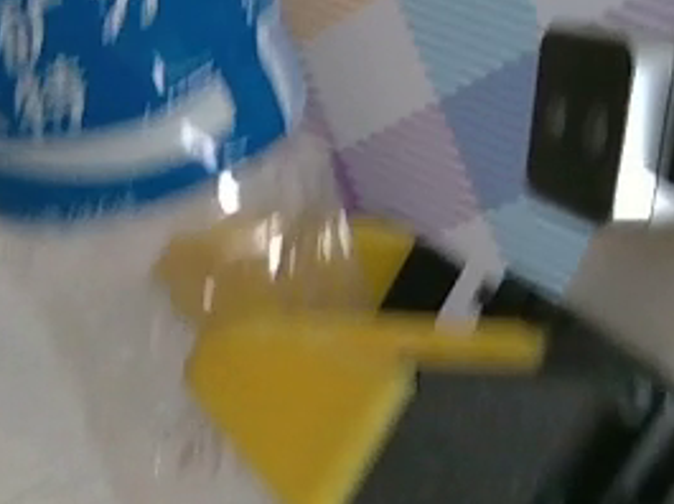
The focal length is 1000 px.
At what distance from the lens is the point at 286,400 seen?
0.553 feet

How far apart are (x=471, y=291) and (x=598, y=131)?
5.7 cm

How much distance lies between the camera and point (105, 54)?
150 mm

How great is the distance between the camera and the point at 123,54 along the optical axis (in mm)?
151

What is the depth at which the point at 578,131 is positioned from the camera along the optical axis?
0.227 meters

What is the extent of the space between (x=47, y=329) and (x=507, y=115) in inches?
14.65

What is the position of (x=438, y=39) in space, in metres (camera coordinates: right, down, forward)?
(0.071, -0.149, 0.722)

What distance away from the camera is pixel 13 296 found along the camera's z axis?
0.454 m

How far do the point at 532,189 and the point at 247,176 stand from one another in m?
0.090

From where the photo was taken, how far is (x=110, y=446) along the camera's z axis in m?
0.468

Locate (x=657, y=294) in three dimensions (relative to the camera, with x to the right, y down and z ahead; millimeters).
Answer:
(70, 9, 223)

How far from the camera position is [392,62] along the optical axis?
0.741 m

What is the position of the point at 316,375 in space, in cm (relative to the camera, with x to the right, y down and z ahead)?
(-0.4, 2.1, 16.7)

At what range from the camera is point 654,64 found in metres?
0.208

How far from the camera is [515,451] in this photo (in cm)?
17.1

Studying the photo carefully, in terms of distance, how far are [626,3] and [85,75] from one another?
0.565 meters
